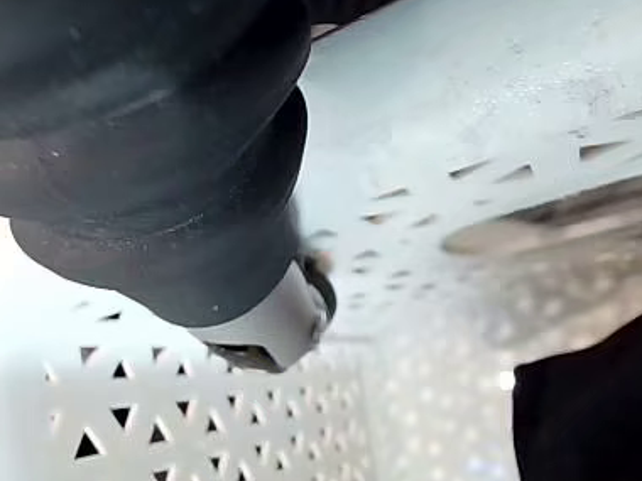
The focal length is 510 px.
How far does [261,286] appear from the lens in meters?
0.08

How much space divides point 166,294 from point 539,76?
6.1cm

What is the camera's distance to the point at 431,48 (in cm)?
7.2

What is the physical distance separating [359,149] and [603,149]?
4.4cm

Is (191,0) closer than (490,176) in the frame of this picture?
Yes

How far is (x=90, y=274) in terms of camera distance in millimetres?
68

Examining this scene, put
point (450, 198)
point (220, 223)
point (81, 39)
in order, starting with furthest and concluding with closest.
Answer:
1. point (450, 198)
2. point (220, 223)
3. point (81, 39)

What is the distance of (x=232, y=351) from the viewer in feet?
0.35

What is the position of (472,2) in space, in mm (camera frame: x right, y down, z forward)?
(21, -33, 70)

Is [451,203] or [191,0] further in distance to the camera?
[451,203]

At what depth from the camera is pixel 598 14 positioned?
0.06m

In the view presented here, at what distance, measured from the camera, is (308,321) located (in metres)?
0.11

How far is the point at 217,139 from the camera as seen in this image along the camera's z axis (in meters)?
0.05

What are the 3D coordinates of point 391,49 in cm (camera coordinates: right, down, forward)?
(1.0, -2.7, 7.4)

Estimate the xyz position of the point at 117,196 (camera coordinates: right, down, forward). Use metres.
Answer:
(-0.021, -0.004, 0.056)

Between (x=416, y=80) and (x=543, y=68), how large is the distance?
18mm

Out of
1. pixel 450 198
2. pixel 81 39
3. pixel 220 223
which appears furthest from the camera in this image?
pixel 450 198

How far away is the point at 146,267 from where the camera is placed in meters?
0.07

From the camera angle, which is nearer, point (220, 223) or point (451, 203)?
point (220, 223)

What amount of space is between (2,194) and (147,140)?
0.053 feet

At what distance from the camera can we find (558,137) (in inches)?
3.18

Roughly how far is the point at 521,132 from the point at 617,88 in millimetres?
15

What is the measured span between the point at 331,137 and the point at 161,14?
0.134ft
